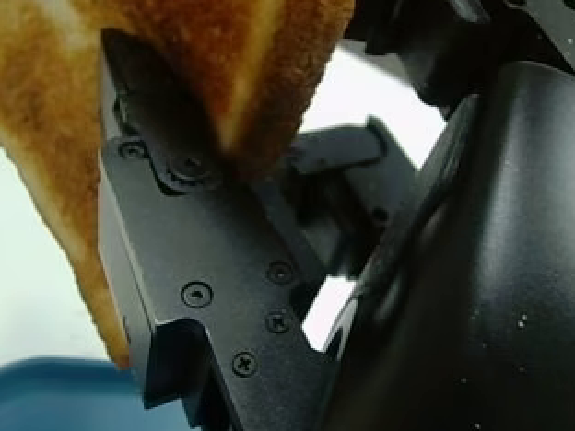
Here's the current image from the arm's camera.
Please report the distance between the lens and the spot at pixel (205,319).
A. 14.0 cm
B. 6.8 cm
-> B
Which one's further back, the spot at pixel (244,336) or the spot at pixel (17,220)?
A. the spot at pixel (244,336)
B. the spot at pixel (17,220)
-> B
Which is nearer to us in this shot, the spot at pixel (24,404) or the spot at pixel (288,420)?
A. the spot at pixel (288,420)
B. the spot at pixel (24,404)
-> A
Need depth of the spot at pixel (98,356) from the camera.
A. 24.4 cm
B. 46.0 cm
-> A
